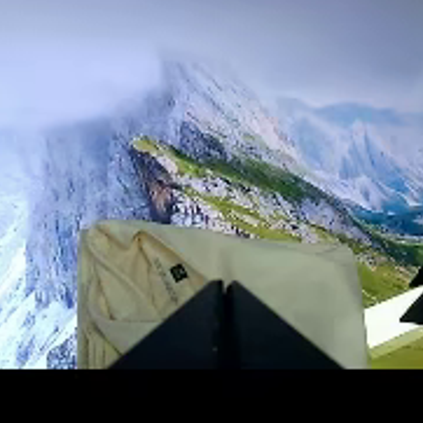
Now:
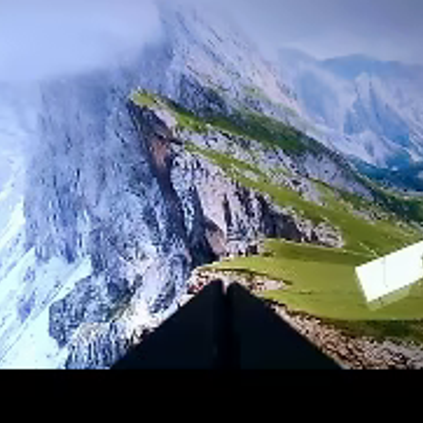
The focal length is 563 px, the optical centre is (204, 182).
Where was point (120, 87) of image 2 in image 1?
[122, 134]
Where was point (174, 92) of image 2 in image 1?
[174, 138]
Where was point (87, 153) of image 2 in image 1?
[89, 198]
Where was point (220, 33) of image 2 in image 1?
[219, 82]
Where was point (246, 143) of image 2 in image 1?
[246, 189]
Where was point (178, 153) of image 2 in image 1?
[178, 197]
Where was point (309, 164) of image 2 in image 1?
[307, 209]
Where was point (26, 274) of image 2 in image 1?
[26, 319]
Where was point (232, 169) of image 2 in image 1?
[232, 214]
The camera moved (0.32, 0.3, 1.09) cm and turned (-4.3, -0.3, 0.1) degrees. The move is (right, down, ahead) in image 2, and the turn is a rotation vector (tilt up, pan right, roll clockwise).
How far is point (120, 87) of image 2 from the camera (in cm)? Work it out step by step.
Match in image 1: (122, 134)
Lens distortion: small
Corrected for the turn = (122, 134) rotated by (4.3, 0.3, -0.1) degrees = (124, 91)
Shift in x = 124 - 120 = 4 px, too small to triangulate
Depth: about 62.2 cm
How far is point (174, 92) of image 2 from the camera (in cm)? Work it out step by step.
Match in image 1: (174, 138)
Lens distortion: small
Corrected for the turn = (174, 138) rotated by (4.3, 0.3, -0.1) degrees = (177, 95)
Shift in x = 177 - 174 = 3 px, too small to triangulate
Depth: about 64.4 cm
